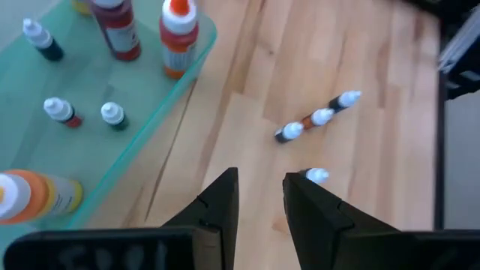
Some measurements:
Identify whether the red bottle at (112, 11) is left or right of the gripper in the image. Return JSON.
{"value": "left"}
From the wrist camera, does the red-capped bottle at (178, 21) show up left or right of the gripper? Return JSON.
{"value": "left"}
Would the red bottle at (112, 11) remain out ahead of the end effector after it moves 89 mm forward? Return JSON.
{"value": true}
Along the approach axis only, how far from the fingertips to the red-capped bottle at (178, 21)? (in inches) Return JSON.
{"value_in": 4.6}
